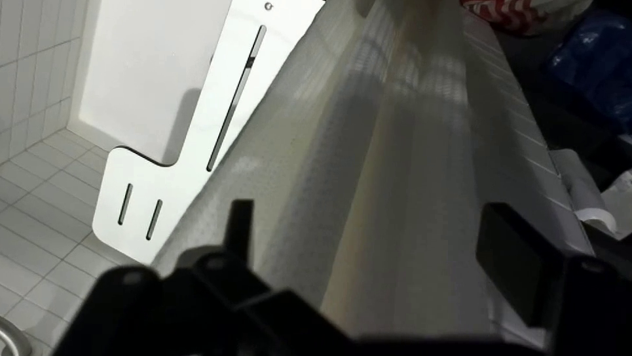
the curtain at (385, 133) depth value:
36 cm.
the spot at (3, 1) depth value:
111 cm.
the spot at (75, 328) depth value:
9 cm.
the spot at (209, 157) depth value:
113 cm.
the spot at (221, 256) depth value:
12 cm.
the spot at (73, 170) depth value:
154 cm.
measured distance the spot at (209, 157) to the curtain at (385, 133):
83 cm.
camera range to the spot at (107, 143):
171 cm.
